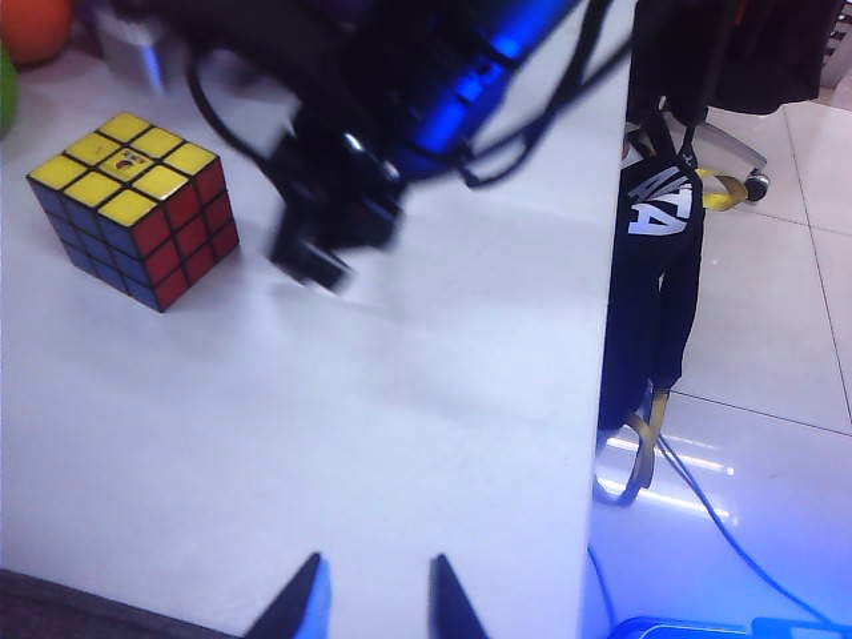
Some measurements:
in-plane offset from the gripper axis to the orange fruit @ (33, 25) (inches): left 9.1, then up 2.4
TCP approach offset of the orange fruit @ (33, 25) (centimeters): 32.8
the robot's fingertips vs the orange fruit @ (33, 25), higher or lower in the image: lower
